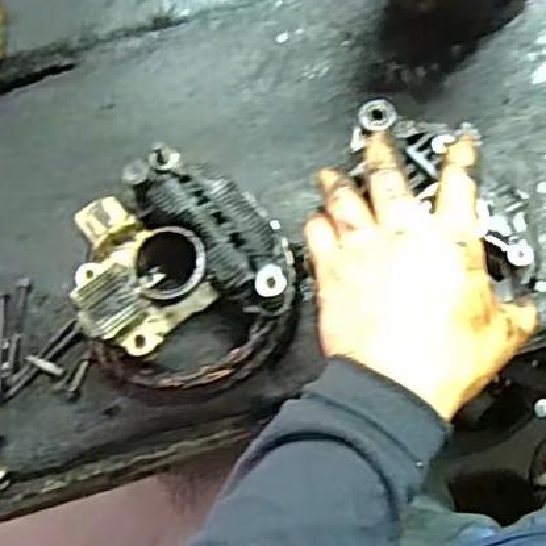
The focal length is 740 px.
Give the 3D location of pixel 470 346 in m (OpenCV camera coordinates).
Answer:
(0.099, 0.037, 0.365)

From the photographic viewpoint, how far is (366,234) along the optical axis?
0.391 meters

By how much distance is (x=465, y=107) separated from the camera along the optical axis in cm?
51.8

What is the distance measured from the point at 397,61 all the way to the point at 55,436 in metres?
0.352

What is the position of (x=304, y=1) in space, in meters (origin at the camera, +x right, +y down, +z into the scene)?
(0.024, -0.201, 0.540)

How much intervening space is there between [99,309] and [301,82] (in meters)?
0.224

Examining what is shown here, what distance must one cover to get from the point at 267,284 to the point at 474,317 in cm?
11.8

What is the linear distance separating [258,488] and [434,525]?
28.3 centimetres

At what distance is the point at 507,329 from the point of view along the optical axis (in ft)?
1.261

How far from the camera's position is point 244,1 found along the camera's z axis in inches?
21.63

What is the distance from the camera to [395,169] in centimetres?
40.3

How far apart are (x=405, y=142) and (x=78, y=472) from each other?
322 millimetres

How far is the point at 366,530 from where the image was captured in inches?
13.07

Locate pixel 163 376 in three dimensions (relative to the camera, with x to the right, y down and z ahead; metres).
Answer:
(-0.063, 0.061, 0.474)

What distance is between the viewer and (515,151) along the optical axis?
19.90 inches

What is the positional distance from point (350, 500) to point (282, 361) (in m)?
0.196

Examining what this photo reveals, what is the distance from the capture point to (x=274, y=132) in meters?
0.540

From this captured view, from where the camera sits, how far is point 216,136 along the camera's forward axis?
547 millimetres
